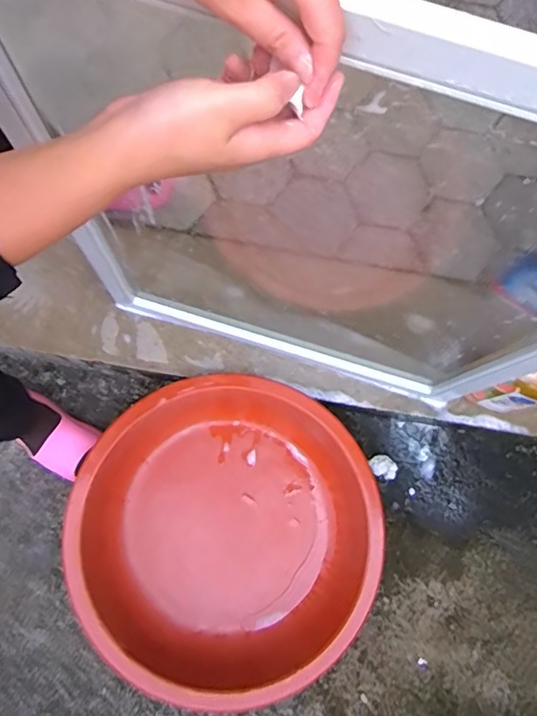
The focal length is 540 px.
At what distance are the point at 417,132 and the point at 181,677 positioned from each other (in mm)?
1129

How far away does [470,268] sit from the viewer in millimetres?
1118

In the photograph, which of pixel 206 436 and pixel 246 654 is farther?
pixel 206 436

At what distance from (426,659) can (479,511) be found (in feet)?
0.997

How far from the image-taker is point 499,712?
1059 millimetres

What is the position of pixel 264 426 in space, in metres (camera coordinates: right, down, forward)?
(-0.007, 0.139, 1.113)

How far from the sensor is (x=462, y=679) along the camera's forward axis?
1.069 metres

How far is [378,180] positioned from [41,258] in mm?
719

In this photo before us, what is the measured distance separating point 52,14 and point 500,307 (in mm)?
1138

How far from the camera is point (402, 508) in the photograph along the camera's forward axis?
1.121m

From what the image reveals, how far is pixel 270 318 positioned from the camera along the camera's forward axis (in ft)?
3.567

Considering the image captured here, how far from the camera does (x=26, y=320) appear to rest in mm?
1049

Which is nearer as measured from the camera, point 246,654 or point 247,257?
point 246,654

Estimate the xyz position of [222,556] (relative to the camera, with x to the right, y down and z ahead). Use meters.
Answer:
(-0.091, 0.390, 1.075)

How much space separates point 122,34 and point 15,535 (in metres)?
1.067

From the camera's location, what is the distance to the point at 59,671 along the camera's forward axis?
104.5 centimetres

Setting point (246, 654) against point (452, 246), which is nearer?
point (246, 654)

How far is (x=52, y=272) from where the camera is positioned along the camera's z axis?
1.072m

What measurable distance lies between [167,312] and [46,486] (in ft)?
1.440

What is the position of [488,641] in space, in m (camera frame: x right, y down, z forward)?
(0.434, 0.558, 1.089)

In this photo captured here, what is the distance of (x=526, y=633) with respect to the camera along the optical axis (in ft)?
3.604
